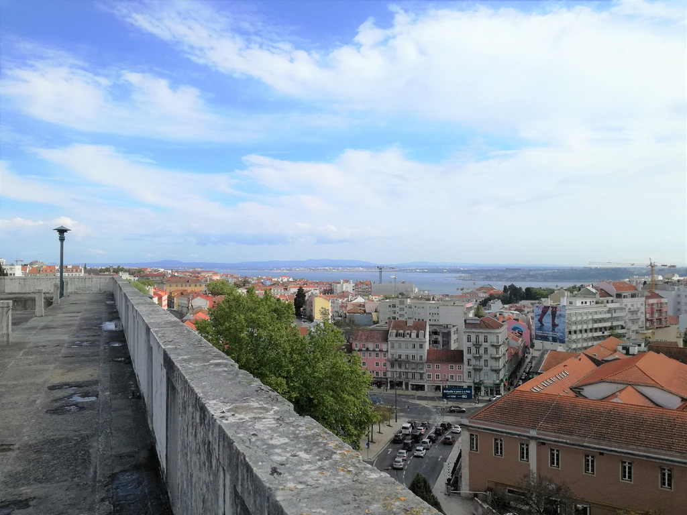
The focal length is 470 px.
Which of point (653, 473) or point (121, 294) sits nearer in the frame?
point (121, 294)

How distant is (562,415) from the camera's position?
21281mm

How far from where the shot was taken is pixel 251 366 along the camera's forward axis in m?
17.6

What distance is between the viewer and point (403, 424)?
38406mm

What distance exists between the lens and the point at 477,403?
46.4 meters

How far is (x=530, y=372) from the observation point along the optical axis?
50.2m

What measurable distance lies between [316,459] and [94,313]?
13789 mm

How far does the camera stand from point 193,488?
2.79 m

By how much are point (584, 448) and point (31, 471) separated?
840 inches

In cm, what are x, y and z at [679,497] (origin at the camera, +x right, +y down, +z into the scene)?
(1255, 897, 1744)

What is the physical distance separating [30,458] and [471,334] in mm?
48502

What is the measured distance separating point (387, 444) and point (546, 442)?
15.2 metres

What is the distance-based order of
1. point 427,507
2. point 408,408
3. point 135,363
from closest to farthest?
point 427,507 < point 135,363 < point 408,408

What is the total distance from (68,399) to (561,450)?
20.7 metres

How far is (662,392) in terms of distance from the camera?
24.3 metres

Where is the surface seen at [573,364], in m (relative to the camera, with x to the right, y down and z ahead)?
(16.29, 7.56, 33.03)

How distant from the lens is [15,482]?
3.52 meters

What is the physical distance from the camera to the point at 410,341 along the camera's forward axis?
50.9m

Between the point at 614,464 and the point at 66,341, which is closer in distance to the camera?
the point at 66,341

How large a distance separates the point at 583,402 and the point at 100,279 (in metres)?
26.4

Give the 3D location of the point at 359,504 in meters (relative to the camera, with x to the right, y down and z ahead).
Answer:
(0.06, 0.90, 1.70)

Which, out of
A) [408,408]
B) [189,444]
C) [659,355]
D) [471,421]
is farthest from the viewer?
[408,408]

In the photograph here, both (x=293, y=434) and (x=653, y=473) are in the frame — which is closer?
(x=293, y=434)
